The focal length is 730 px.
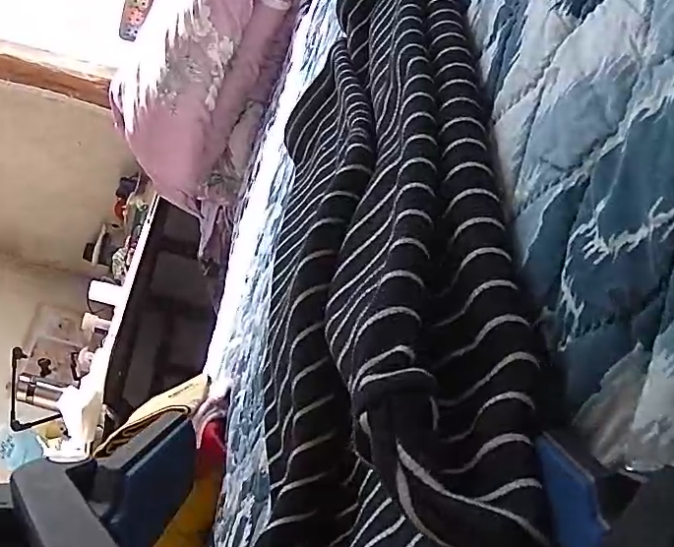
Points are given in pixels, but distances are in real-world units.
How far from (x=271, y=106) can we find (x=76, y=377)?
115.2 cm

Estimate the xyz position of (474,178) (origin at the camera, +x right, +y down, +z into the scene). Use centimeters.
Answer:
(3.7, -2.5, 19.2)

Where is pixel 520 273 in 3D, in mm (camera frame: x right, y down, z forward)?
(44, 0, 171)

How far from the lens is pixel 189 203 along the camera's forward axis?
59.67 inches

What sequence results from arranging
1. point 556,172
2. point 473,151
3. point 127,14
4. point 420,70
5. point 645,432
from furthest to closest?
point 127,14 → point 420,70 → point 473,151 → point 556,172 → point 645,432

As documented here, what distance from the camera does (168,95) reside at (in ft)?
4.36

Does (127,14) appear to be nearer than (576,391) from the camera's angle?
No

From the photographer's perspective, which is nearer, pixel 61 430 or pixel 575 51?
pixel 575 51

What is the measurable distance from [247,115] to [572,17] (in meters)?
1.27

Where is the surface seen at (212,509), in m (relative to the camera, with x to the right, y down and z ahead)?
(-0.116, 0.217, 0.646)

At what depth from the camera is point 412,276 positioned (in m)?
0.17

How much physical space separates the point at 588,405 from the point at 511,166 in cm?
8.2

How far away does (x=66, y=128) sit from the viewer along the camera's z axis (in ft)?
6.93

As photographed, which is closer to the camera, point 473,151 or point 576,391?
point 576,391

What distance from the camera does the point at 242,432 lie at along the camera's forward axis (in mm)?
575

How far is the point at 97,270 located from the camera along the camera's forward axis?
2475 millimetres

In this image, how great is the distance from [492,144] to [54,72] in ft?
6.70

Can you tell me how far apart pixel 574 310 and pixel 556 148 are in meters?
0.05

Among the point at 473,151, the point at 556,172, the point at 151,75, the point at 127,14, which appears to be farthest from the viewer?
the point at 127,14

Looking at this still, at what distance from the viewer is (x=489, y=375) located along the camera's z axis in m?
0.14

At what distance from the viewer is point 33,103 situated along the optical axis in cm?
205.8

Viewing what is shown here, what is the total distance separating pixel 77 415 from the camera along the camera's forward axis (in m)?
1.58

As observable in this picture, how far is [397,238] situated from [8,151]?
2.30 meters
